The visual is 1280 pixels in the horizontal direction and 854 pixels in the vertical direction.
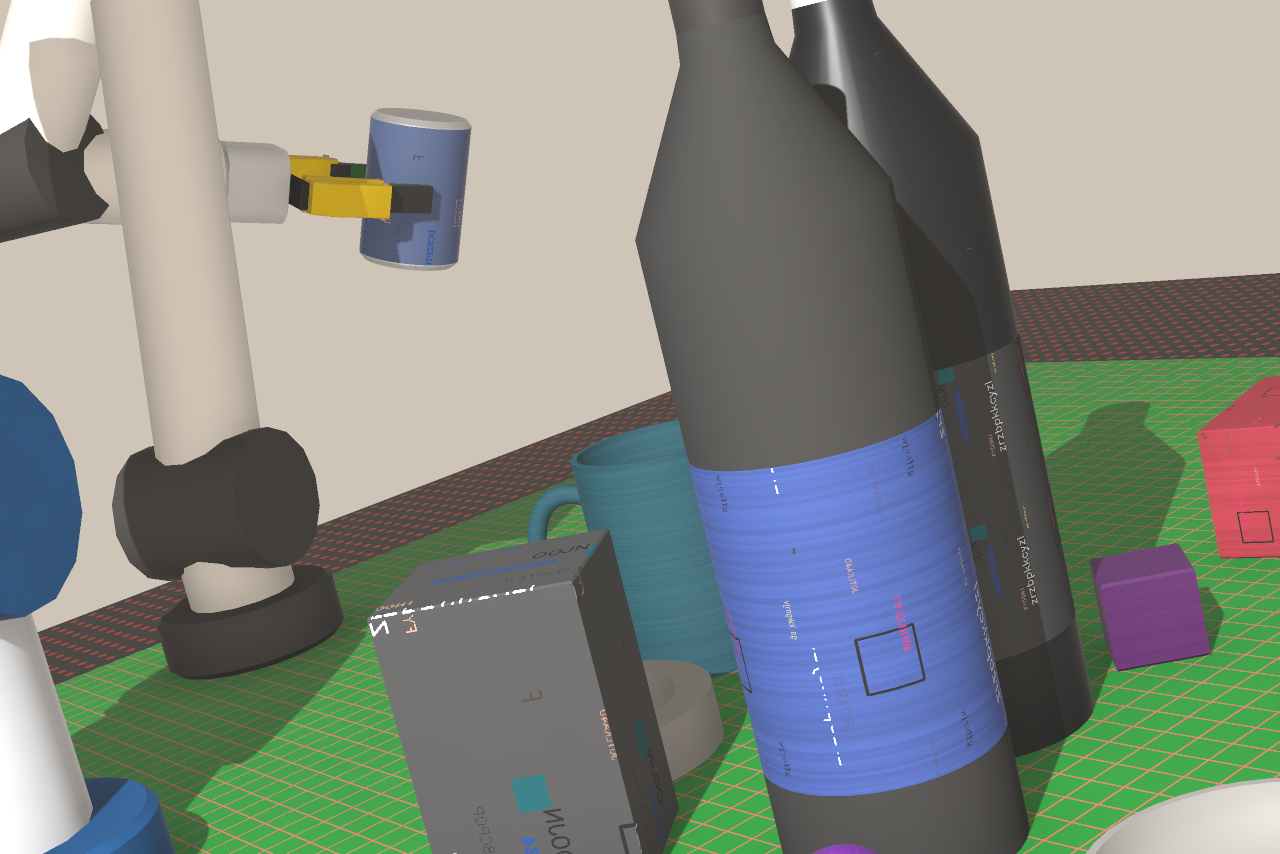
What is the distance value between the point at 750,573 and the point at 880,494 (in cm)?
5.2

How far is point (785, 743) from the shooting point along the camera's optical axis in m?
0.624

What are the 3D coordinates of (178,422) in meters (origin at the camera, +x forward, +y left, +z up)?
(1.094, 0.273, 0.003)

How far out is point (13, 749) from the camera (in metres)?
0.756

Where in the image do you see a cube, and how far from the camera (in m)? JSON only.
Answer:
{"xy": [1149, 607], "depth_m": 0.763}

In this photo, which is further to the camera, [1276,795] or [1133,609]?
[1133,609]

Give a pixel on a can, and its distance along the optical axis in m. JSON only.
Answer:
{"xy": [418, 161], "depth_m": 1.334}

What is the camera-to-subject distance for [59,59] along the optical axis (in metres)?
1.164

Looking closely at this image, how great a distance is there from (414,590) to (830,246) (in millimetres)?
219

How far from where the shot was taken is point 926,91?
0.686m

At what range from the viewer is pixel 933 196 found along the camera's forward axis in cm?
67.4

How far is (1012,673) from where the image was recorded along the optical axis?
706 mm

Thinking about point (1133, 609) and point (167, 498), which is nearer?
point (1133, 609)

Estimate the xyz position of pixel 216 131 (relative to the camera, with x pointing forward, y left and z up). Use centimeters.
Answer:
(112.7, 25.8, 18.0)

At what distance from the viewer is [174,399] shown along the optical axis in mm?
1094

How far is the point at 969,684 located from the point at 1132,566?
189 mm

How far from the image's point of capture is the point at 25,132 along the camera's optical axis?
117.4 centimetres

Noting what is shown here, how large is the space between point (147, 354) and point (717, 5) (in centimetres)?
61.2

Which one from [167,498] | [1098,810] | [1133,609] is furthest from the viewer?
[167,498]
